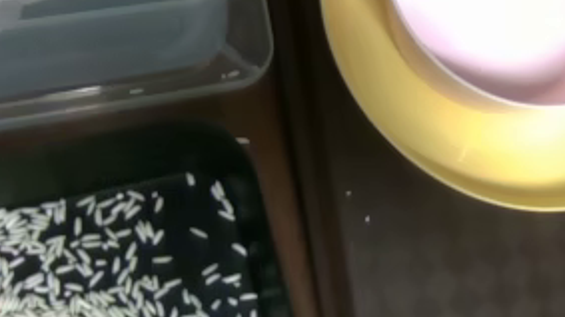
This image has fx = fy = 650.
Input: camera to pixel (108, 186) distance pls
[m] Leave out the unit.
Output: 0.267
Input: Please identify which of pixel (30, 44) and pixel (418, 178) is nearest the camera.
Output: pixel (30, 44)
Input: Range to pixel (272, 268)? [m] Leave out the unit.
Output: 0.257
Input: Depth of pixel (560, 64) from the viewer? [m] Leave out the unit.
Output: 0.287
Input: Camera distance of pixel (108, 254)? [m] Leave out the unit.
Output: 0.262
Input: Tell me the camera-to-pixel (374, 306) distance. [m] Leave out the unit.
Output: 0.261
